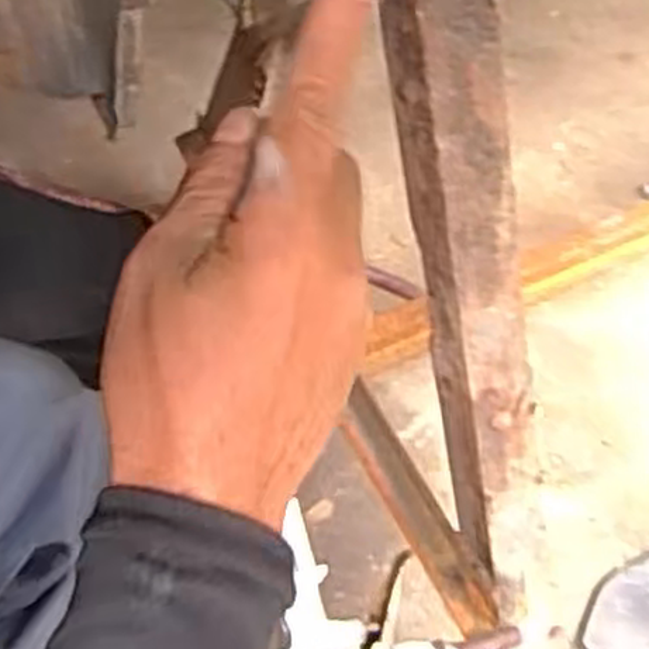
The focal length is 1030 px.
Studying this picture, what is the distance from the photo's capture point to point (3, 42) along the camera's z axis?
1.089 ft

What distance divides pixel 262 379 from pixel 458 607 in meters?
0.391

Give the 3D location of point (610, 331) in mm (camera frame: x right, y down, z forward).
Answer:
(264, 7, 941)

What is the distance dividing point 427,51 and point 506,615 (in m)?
0.349

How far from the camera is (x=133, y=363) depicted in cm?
28.7

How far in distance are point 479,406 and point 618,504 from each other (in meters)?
0.367

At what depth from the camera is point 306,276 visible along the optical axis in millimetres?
281

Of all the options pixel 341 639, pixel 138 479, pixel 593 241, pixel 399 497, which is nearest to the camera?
pixel 138 479

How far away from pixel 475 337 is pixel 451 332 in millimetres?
14

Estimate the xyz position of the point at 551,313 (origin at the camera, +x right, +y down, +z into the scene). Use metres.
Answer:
(0.211, -0.010, 0.951)

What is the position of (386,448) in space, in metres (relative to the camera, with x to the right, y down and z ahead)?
(0.040, 0.080, 0.668)

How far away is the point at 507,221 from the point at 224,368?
24.2cm

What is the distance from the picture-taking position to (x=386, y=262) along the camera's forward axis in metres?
0.976

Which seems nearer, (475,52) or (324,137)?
(324,137)

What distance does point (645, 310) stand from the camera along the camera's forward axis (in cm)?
94.7

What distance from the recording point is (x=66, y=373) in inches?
17.53

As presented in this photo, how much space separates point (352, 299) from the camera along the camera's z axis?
30.0 centimetres

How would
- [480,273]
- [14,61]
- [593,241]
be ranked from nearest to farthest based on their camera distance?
[14,61] → [480,273] → [593,241]

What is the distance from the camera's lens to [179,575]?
0.277 meters

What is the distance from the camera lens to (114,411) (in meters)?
0.291

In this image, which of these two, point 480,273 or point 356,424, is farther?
point 356,424

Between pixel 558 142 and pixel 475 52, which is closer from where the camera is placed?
pixel 475 52
